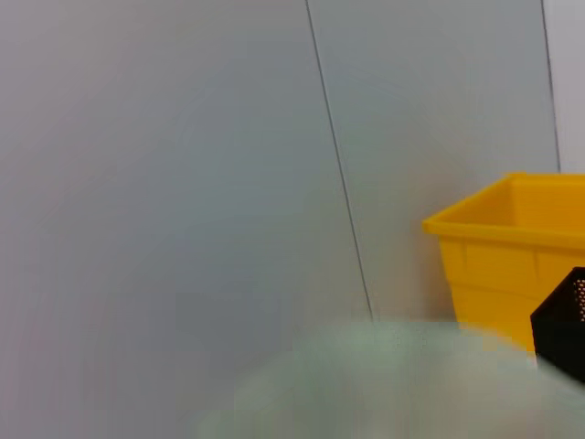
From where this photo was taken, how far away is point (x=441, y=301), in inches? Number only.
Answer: 21.0
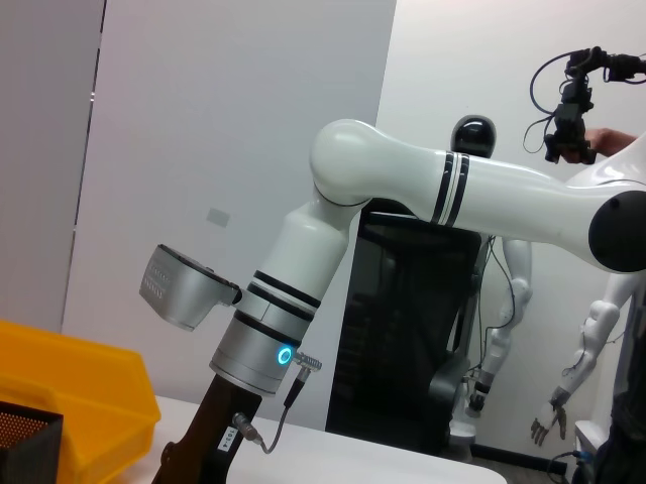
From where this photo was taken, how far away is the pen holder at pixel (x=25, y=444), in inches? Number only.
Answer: 16.9
